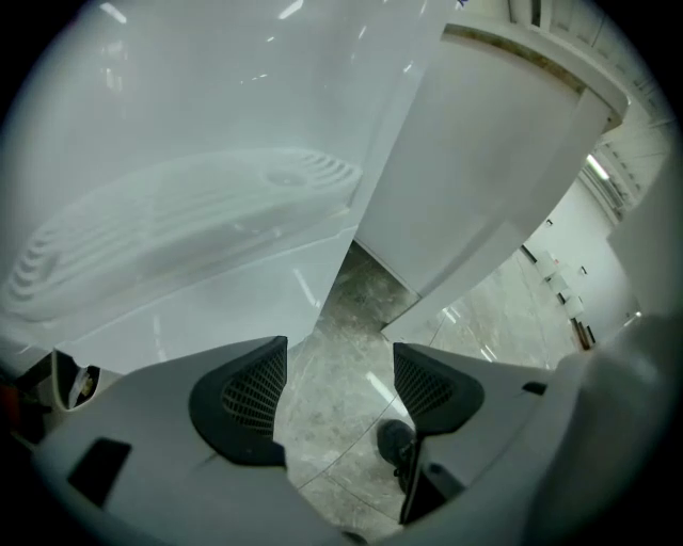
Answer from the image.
> what is distance of point x=355, y=368 to the camera
Give it in centimetres. Answer in JSON.
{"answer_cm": 43.7}
> Where along the depth axis is point x=296, y=356, counting from the camera (centimetres)? Answer in JSON.
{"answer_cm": 41.3}
> Report the depth value at point x=343, y=154. Give it in centimetres. Answer in JSON.
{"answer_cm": 9.8}
> If I'm looking through this camera, how far away is point x=303, y=156 (centimetres)? Answer in JSON.
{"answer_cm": 8.6}
